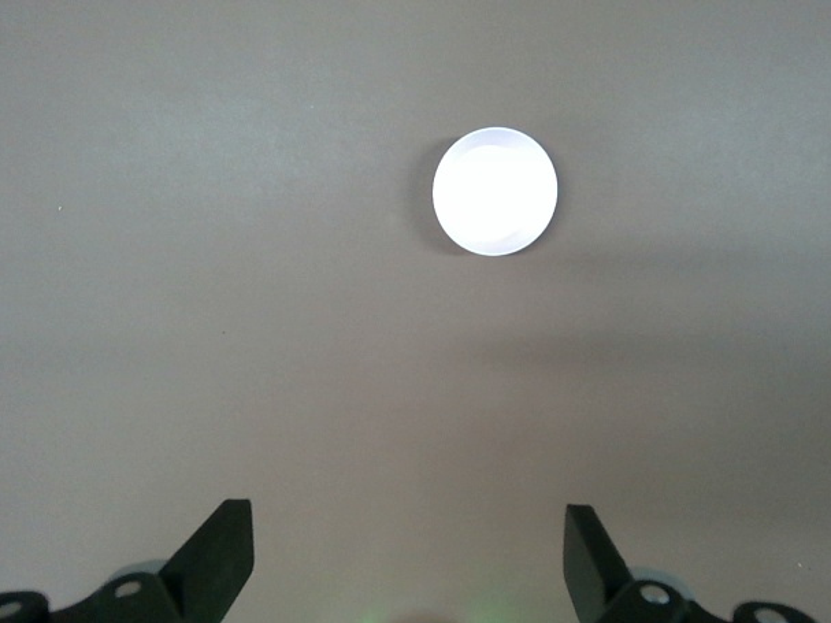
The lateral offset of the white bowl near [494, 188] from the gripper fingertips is 6 cm to the right.
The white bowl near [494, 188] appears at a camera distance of 54 cm.
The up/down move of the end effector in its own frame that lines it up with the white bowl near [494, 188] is 18 cm up.
